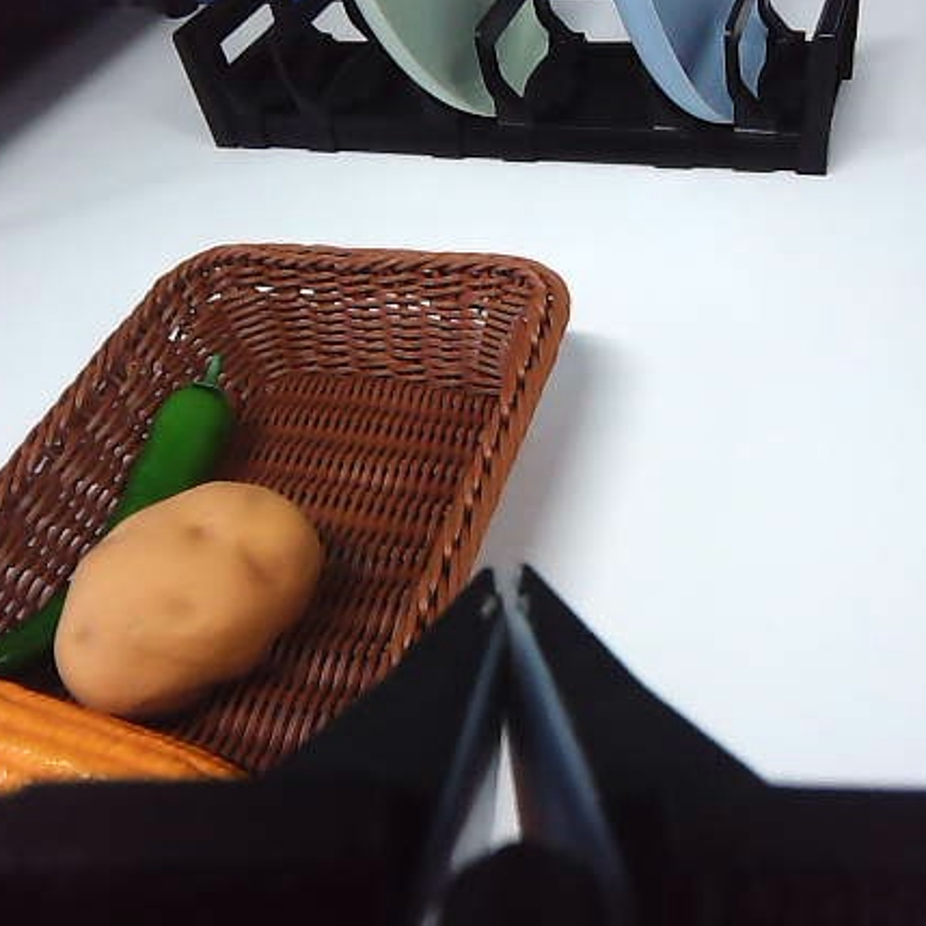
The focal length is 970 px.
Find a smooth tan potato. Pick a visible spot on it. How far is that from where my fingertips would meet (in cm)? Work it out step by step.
Where the fingertips would meet: at (514, 638), depth ≈ 12.3 cm
Smooth tan potato: at (191, 590), depth ≈ 30.8 cm
Forward = object depth - fingertip depth = 30.8 - 12.3 = 18.5 cm
Right of the fingertips ≈ -10.1 cm
Down from the fingertips ≈ 2.9 cm
Straight-line distance = √(forward² + right² + down²) = √(18.5² + (-10.1)² + 2.9²) = 21.3 cm
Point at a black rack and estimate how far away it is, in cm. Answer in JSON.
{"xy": [305, 89], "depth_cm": 65.4}
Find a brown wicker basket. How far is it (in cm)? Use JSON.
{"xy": [387, 370], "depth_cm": 45.1}
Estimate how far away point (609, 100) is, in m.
0.60
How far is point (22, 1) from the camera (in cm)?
72.8
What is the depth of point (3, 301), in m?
0.59
